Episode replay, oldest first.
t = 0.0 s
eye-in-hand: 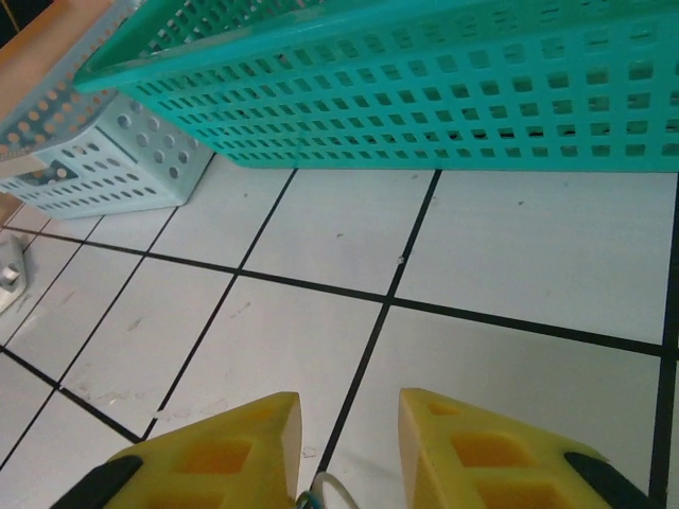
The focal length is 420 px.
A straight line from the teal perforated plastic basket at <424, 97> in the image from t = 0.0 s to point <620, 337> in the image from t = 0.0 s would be 108 millimeters long.
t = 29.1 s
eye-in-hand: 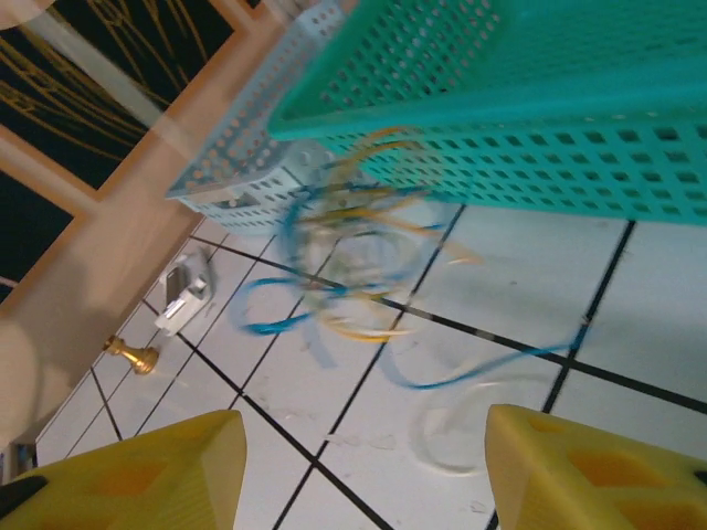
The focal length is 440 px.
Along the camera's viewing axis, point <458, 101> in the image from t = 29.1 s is 151 millimeters out.
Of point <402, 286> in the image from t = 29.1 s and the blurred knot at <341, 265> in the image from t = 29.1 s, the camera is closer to point <402, 286> in the image from t = 29.1 s.
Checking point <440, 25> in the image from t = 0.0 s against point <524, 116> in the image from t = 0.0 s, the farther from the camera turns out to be point <524, 116> in the image from t = 0.0 s.
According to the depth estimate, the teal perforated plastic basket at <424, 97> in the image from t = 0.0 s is 157 millimeters from the camera.
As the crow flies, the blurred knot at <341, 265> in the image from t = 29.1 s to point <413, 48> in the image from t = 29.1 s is 167 millimeters.
